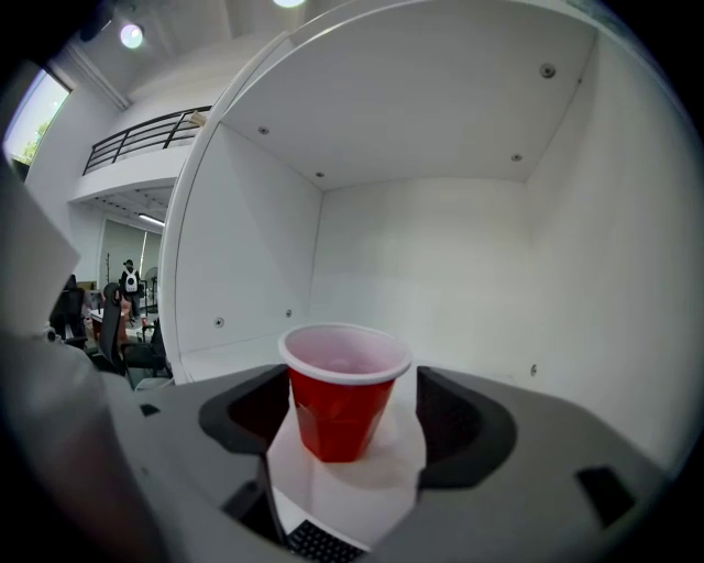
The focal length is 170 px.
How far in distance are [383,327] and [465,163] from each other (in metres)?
0.293

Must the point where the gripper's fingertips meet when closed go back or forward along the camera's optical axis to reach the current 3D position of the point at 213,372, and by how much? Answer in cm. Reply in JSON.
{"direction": "forward", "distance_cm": 2.9}

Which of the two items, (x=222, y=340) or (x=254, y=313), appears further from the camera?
(x=254, y=313)

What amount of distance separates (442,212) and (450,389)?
260mm

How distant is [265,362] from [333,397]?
17.0 centimetres

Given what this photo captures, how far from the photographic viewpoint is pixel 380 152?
207mm

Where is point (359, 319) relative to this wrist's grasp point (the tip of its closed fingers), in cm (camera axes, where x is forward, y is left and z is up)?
(19.4, -1.8, -1.6)

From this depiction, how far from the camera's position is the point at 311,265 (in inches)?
13.54

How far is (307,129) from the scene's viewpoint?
170mm

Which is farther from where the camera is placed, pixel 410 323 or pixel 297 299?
pixel 297 299

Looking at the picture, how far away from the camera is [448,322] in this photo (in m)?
0.233

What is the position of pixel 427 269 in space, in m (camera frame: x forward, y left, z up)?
(0.249, -0.117, 0.019)

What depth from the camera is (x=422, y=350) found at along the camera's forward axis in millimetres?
249

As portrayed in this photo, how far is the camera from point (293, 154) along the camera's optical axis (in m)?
0.222

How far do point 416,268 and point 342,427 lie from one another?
0.237m

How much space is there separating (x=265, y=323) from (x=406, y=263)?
25.6 cm

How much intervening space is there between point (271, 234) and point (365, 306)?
20.3cm

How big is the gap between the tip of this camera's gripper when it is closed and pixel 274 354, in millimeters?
156

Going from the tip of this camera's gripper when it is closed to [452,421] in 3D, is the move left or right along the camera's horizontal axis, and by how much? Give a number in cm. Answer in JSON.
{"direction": "right", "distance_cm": 4.8}

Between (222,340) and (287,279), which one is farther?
(287,279)

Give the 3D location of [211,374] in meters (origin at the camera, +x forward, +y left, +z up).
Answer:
(0.132, 0.152, -0.099)

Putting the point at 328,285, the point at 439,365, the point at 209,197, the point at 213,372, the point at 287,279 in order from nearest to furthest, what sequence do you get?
the point at 213,372 → the point at 209,197 → the point at 439,365 → the point at 287,279 → the point at 328,285

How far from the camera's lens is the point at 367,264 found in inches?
11.60

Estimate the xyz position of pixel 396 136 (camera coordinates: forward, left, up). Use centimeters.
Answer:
(17.2, -5.6, 18.8)

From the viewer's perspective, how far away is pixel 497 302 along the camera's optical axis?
200 millimetres

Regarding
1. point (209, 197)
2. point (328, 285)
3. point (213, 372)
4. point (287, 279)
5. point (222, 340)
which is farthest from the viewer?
point (328, 285)

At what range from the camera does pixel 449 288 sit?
0.234 m
